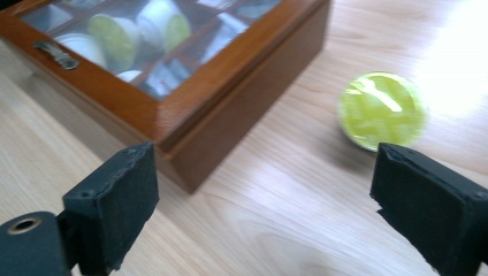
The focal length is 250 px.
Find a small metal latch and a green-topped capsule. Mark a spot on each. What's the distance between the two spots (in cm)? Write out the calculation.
Small metal latch: pixel (55, 53), depth ~ 18.5 cm
Green-topped capsule: pixel (381, 108), depth ~ 15.7 cm
Offset in the image plane ~ 23.1 cm
Depth offset = 18.5 - 15.7 = 2.8 cm
Distance = sqrt(offset in the image plane**2 + depth offset**2) = sqrt(23.1**2 + 2.8**2) = 23.3 cm
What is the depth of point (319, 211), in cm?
16.0
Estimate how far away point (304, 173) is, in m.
0.177
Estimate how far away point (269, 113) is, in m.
0.211
